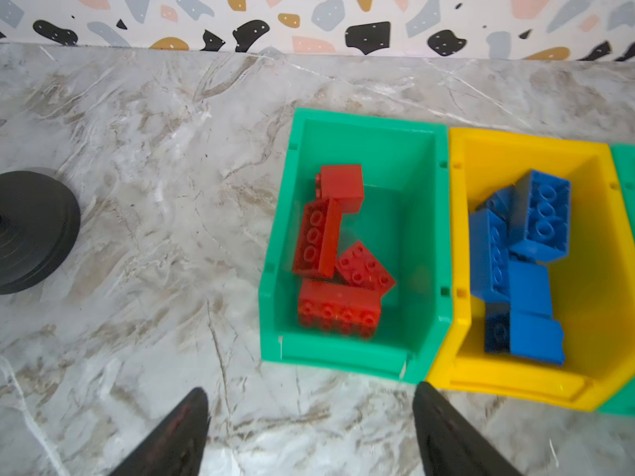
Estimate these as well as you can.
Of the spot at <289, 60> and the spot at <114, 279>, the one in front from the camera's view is the spot at <114, 279>.
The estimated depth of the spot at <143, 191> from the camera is 27.4 centimetres.
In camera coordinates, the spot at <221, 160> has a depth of 28.9 centimetres.
